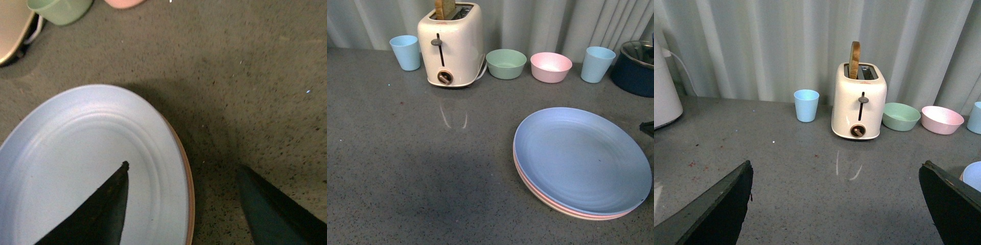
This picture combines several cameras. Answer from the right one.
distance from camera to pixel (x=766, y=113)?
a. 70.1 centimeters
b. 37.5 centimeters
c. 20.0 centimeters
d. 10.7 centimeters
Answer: a
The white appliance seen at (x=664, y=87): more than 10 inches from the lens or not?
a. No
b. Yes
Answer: b
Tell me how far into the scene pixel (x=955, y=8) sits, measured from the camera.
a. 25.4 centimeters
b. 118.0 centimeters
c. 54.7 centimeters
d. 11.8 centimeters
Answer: c
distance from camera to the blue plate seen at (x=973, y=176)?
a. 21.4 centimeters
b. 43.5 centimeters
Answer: b
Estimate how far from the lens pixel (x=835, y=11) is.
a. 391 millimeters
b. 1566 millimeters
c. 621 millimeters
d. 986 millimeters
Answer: c
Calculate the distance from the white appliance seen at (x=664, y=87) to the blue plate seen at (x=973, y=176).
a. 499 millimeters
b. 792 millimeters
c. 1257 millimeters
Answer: b
